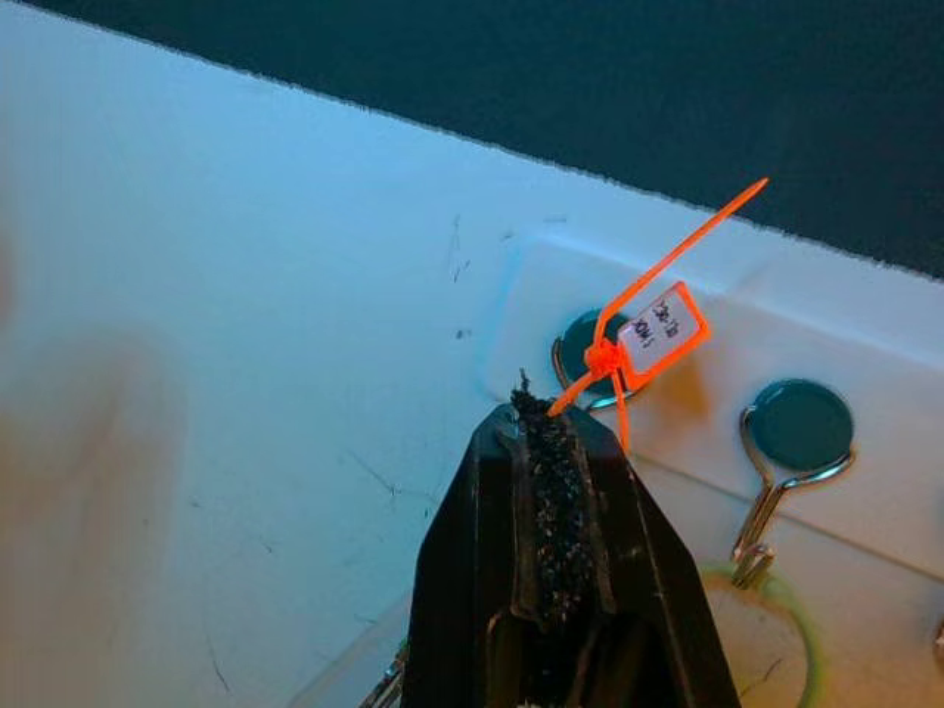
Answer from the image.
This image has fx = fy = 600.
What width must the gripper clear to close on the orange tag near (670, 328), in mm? approximately 15 millimetres
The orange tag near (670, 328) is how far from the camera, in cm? approximately 10.8 centimetres
